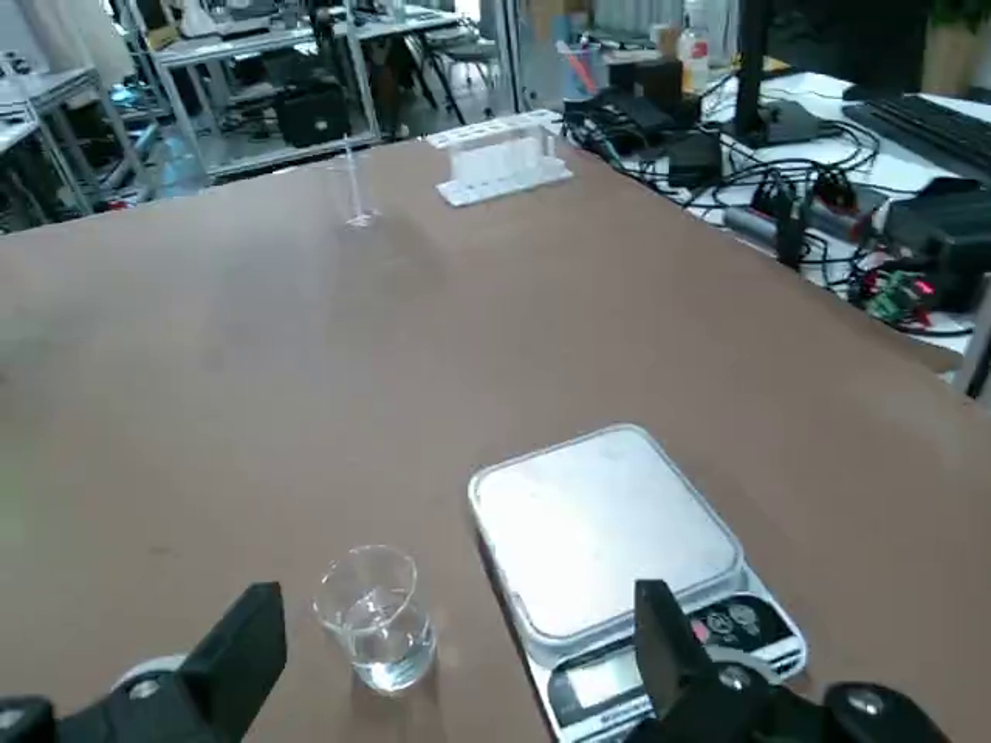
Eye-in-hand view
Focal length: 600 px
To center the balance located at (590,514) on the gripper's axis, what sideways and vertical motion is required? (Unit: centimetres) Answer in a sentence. Move 6.9 cm to the right and 6.6 cm down.
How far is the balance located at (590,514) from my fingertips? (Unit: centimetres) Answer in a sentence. Distance is 25.5 cm.
